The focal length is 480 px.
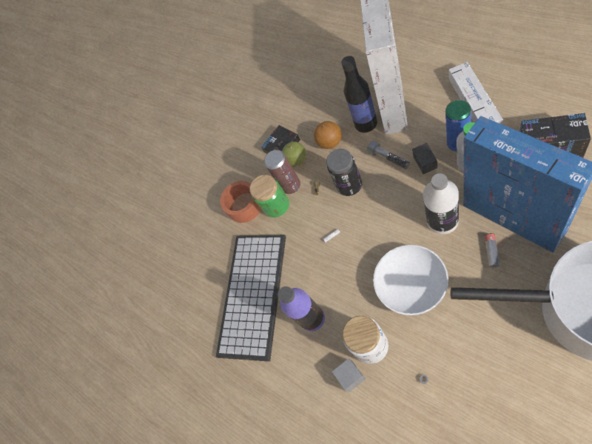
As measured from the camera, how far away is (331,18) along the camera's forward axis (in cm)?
145.7

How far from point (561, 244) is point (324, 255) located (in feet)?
1.641

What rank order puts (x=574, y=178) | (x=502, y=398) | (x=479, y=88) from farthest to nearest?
1. (x=479, y=88)
2. (x=502, y=398)
3. (x=574, y=178)

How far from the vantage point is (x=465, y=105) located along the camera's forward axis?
1.036m

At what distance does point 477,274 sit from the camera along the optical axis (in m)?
1.013

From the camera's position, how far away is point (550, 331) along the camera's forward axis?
92.6 cm

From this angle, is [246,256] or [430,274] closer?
[430,274]

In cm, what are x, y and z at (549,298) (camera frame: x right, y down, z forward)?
(44.6, 13.5, 84.7)

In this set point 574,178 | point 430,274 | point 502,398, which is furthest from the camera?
point 430,274

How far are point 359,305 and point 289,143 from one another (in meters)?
0.448

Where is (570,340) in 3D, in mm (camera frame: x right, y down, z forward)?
(486, 210, 851)

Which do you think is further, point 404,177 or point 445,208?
point 404,177

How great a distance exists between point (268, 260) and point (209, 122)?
0.510 m

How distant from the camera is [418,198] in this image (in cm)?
112.5

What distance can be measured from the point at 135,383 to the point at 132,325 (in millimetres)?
146

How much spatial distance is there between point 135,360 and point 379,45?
0.909 meters

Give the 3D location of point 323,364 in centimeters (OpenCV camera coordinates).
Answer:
(5.8, 30.5, 103.0)

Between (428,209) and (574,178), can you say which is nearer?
(574,178)

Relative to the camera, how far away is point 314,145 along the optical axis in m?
1.277

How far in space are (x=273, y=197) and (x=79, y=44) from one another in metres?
1.165

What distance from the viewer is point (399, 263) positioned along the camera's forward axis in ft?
3.485

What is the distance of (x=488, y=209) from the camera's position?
101.5 centimetres

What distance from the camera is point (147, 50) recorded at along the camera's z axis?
1.656 m
